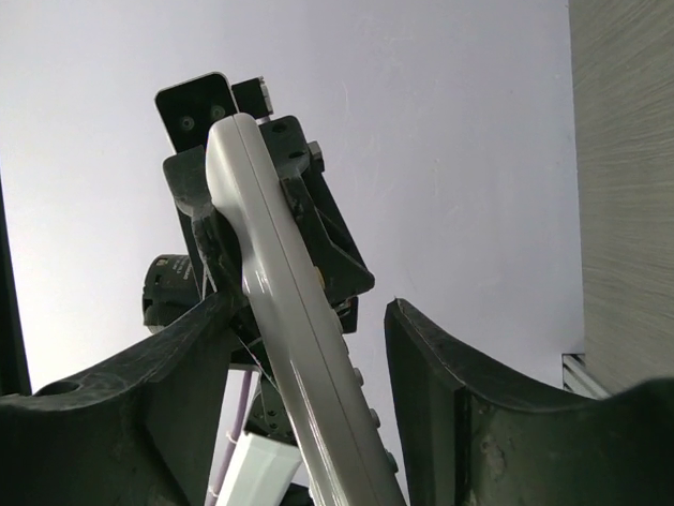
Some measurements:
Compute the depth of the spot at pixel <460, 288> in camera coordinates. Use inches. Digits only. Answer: 28.1
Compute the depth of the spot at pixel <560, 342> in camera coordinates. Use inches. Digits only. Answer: 27.7
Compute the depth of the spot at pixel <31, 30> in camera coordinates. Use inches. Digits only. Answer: 30.0
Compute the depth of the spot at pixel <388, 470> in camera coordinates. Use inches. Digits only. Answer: 4.3
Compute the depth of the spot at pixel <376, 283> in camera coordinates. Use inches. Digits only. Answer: 28.7
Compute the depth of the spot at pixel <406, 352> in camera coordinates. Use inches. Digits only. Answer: 4.6
